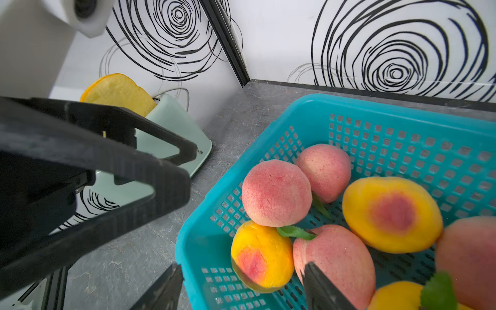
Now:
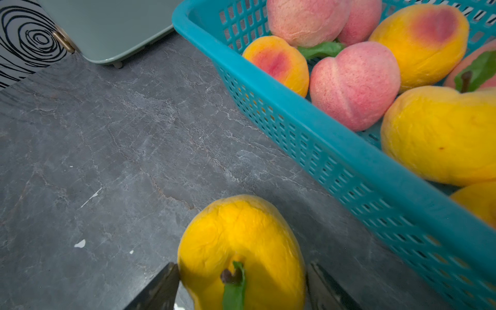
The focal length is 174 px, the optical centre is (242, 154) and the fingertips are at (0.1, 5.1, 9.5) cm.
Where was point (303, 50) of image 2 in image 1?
[280, 231]
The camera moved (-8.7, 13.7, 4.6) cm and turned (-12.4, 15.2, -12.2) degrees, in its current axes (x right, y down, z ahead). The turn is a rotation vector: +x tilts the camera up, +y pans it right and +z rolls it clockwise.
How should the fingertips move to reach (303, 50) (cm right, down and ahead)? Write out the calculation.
Match in image 1: (280, 231)
Lens distortion: small, but non-square pixels can throw off triangulation
Estimated depth ≈ 17.3 cm
Right of the camera ≈ 6.0 cm
Down from the camera ≈ -9.7 cm
From the fingertips = (right, down, depth) - fingertips = (6.0, -9.7, 17.3) - (0.1, 5.1, 9.5) = (5.9, -14.8, 7.8) cm
Between the fingers? no
